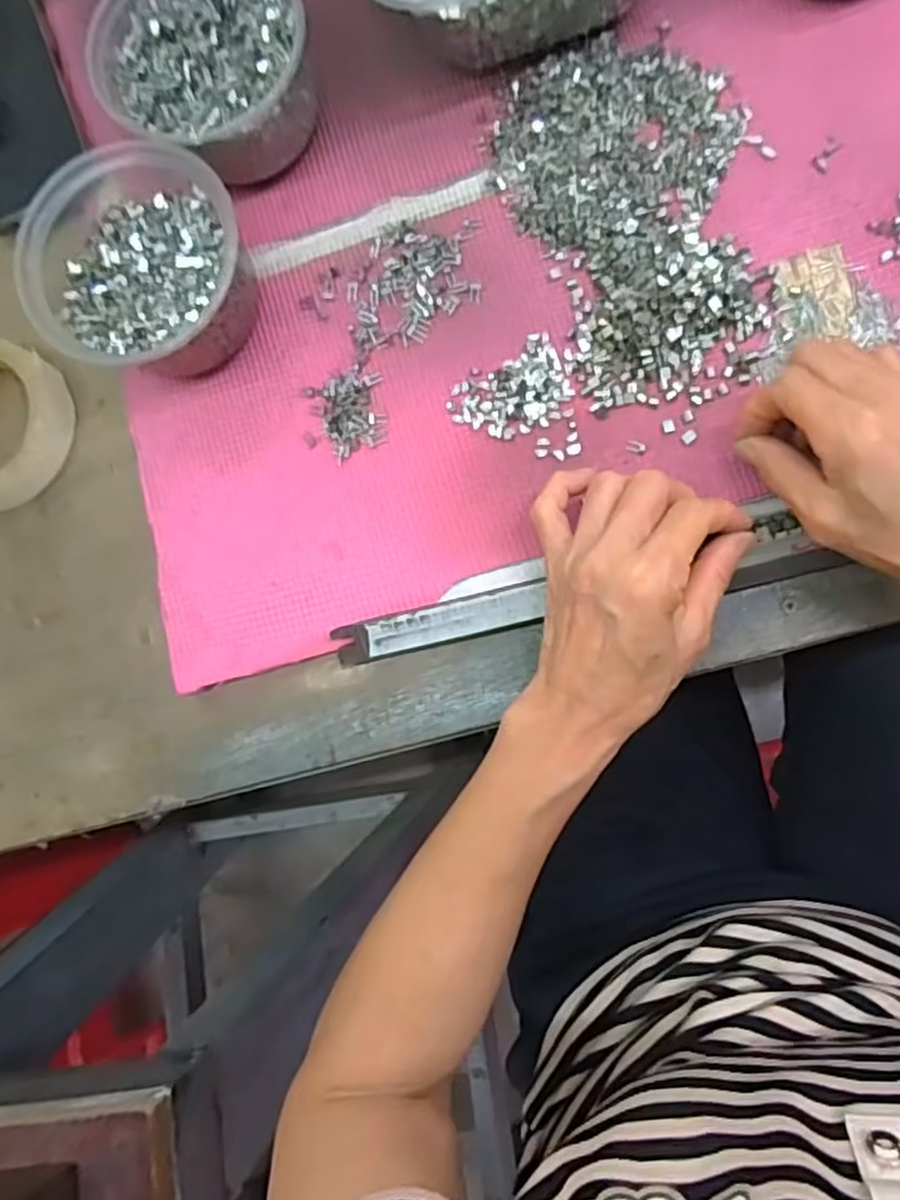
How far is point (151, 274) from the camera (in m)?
0.354
